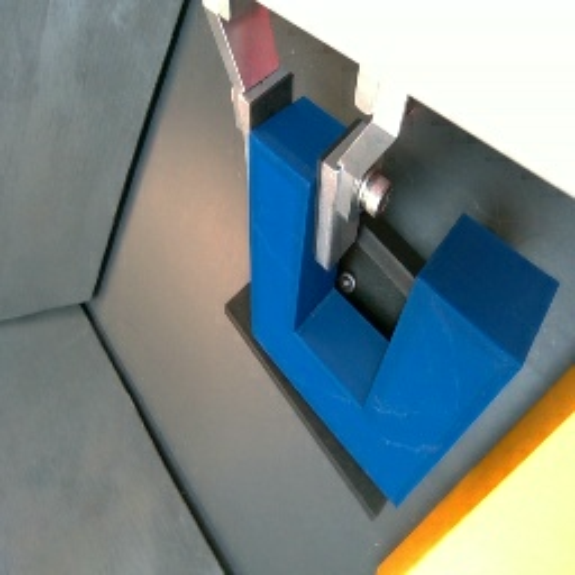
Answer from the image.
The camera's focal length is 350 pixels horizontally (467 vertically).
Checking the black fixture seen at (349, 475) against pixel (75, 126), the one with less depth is the black fixture seen at (349, 475).
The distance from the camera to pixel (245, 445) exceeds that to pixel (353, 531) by 4.1 cm.
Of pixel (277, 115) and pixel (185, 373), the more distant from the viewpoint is pixel (185, 373).
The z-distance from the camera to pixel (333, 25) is 7.9 cm.
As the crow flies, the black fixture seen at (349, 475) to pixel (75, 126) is 27.9 cm.
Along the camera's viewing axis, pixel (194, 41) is 25.8 cm out.
